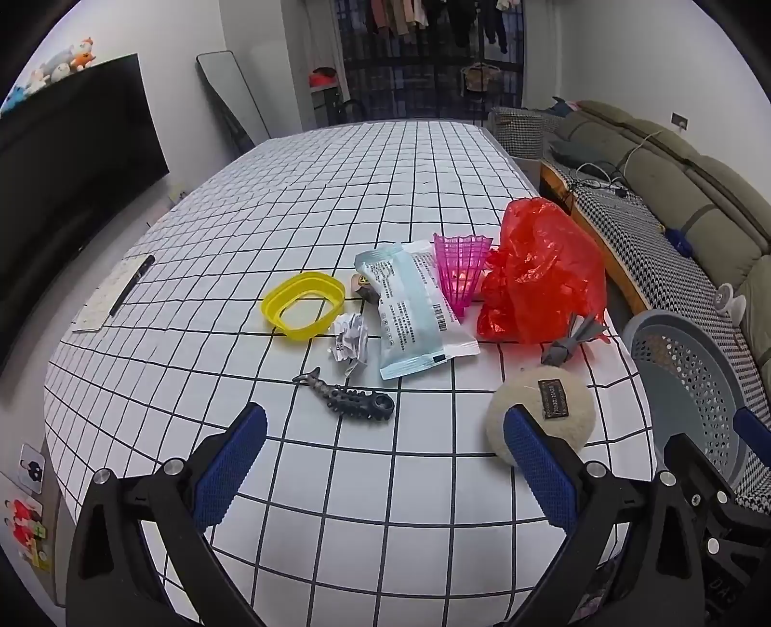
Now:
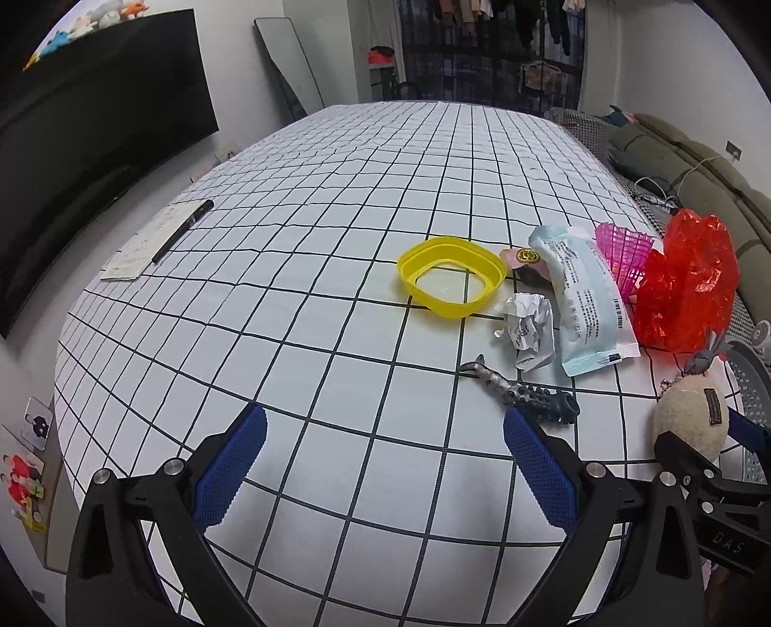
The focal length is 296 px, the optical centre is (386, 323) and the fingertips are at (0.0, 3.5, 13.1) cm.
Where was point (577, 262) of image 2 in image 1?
[394, 279]
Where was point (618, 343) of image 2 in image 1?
[446, 344]
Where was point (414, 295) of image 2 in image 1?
[276, 325]
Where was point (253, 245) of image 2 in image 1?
[179, 296]
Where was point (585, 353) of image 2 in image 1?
[406, 357]
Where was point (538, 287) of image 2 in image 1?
[374, 304]
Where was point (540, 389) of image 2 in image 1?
[356, 391]
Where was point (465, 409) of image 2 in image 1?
[300, 411]
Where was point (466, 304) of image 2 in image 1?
[304, 328]
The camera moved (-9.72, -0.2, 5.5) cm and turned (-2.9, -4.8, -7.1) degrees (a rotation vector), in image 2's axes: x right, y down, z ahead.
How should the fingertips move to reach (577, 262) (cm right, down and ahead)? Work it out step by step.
Match in image 1: (394, 279)
Lens distortion: too large to triangulate
Depth by eye ~ 16.3 cm
Right of the camera ~ 12.6 cm
Down from the camera ~ -4.0 cm
Offset = (right, down, depth) - fingertips = (12.6, -4.0, 16.3) - (0.0, 3.5, 13.1) = (12.6, -7.5, 3.2) cm
If I closed now, would that point be between the fingertips? no
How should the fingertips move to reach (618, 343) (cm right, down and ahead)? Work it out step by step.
Match in image 1: (446, 344)
Lens distortion: too large to triangulate
Depth by eye ~ 15.4 cm
Right of the camera ~ 15.7 cm
Down from the camera ~ 1.4 cm
Offset = (right, down, depth) - fingertips = (15.7, 1.4, 15.4) - (0.0, 3.5, 13.1) = (15.7, -2.1, 2.3) cm
If I closed now, would that point be between the fingertips? no
